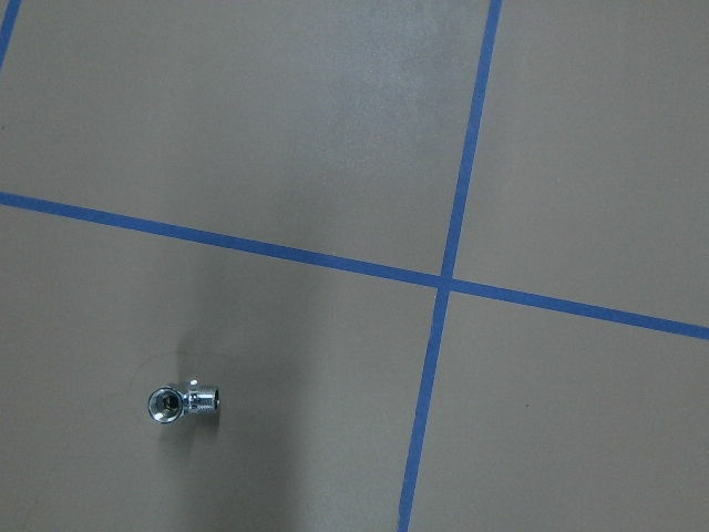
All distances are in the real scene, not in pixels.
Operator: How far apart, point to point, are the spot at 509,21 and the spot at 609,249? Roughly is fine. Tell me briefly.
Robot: Around 22 centimetres.
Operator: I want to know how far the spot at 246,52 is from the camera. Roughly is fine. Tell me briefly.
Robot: 44 centimetres.
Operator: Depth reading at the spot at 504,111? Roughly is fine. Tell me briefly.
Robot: 44 centimetres or so.
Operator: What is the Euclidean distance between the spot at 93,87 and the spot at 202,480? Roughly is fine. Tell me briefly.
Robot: ~33 centimetres
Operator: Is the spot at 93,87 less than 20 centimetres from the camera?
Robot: Nope
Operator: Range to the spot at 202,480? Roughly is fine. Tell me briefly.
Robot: Depth: 40 centimetres.
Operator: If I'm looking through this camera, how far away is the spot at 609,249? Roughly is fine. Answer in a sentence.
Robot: I'd say 43 centimetres.
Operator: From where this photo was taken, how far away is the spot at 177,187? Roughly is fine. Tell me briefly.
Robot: About 42 centimetres from the camera.
